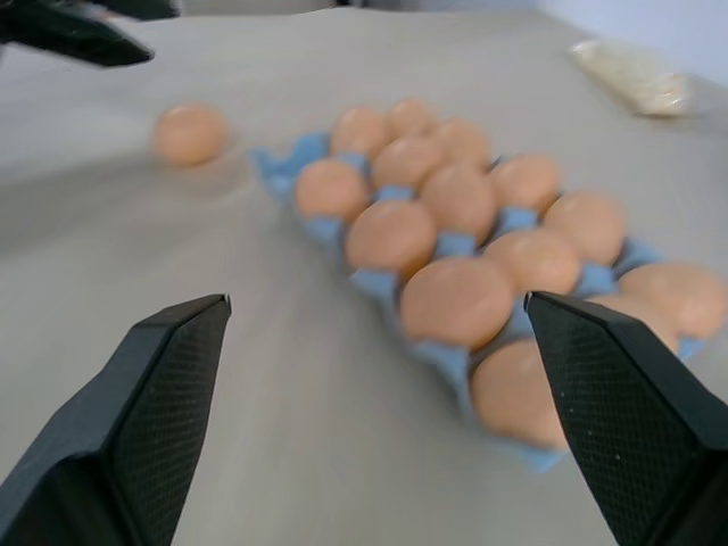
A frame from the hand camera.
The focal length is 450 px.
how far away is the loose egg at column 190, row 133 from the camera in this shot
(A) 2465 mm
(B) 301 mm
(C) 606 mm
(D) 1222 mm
(B)
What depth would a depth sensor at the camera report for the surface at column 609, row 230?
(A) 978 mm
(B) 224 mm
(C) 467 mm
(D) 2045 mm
(B)
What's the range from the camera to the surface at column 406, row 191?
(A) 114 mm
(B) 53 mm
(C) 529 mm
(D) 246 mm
(D)
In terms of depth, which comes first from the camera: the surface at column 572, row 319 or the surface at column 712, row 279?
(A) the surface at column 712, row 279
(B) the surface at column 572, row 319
(B)
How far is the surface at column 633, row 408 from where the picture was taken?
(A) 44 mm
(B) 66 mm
(B)
